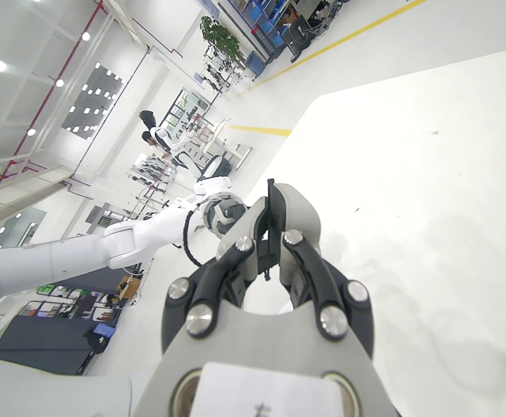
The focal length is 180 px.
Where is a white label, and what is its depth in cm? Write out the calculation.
Pixel: (229, 390)
Endpoints: (197, 389), (339, 389)
Size in the image = 339 - 197 = 142 px
Actual size ≈ 3.7 cm
Depth = focal length · actual size / size in the image = 180 · 3.7 / 142 = 4.7 cm
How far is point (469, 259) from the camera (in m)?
0.238
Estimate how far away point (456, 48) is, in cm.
114.1
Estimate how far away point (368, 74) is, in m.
1.655
